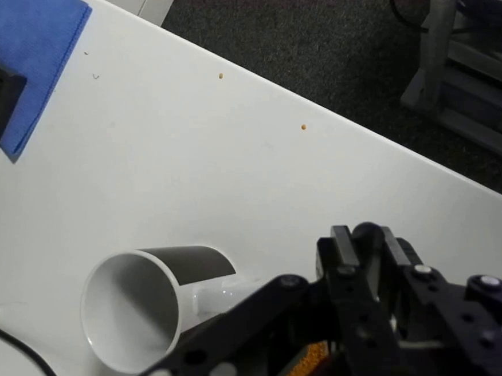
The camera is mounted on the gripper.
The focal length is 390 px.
Q: Any idea how wide the mug seen at [156, 289] is?
A: 6.9 cm
